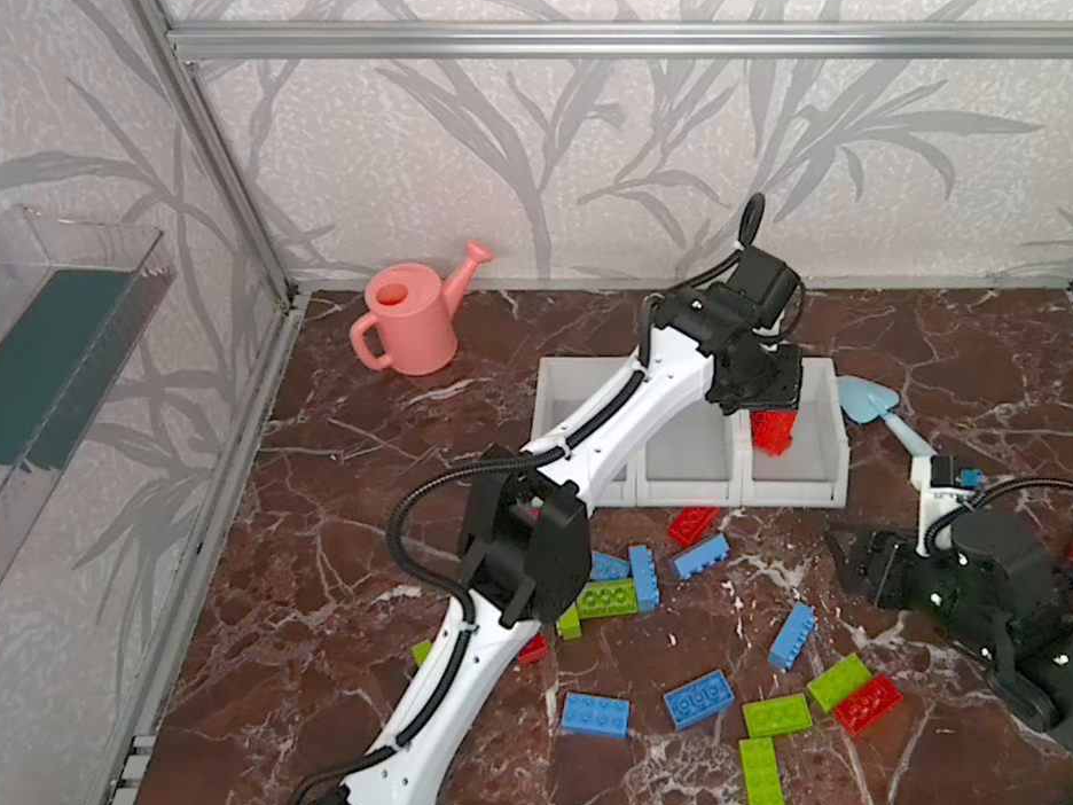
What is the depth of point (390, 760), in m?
0.652
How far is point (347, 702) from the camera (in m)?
0.863
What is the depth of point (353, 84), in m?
1.020
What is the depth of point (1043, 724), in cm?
60.0
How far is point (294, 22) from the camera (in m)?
0.956
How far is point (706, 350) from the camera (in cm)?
70.8
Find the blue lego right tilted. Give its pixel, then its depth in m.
(799, 623), 0.881 m
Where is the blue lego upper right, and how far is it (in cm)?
(717, 549), 93.6 cm
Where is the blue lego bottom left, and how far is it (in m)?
(582, 713), 0.835 m
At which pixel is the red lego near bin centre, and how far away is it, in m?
(690, 526), 0.960 m
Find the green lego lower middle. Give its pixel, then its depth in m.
(783, 716), 0.840 m
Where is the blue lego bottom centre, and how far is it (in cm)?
(690, 703), 83.7 cm
